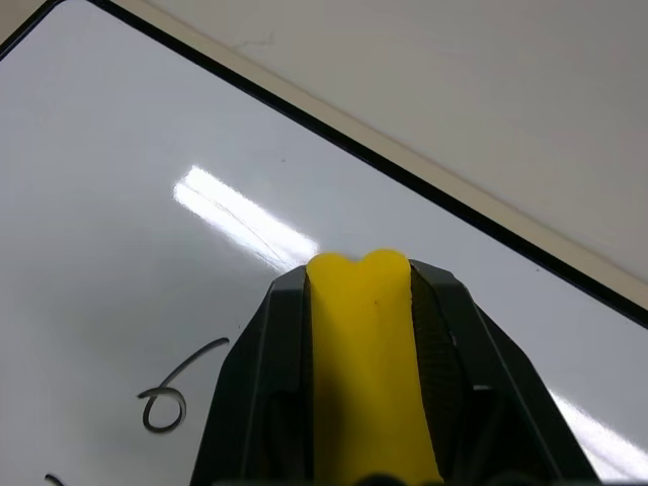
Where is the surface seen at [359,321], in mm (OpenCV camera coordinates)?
(9, 18, 90)

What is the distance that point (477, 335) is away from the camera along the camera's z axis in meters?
0.069

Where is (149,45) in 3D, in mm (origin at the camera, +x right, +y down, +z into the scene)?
(-58, -68, 136)

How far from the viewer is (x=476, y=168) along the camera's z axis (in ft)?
0.388

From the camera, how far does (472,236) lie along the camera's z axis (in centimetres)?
11.0

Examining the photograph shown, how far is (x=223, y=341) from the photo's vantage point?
10.9 centimetres

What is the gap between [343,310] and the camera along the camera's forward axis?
91mm

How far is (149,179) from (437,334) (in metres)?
0.097

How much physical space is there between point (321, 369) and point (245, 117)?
0.081 m

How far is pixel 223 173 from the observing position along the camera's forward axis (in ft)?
0.397

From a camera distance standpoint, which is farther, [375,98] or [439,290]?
[375,98]

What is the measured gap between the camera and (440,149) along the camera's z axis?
4.75 inches

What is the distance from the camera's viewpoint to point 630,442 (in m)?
0.094

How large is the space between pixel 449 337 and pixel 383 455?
32 mm

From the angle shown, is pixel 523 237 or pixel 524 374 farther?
pixel 523 237

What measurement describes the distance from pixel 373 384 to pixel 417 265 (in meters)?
0.029

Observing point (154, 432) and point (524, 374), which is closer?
point (524, 374)

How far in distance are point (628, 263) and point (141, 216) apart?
139mm

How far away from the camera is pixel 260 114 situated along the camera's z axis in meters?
0.126

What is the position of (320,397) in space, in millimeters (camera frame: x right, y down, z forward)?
(0, 33, 85)

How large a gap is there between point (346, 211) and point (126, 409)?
0.262 feet
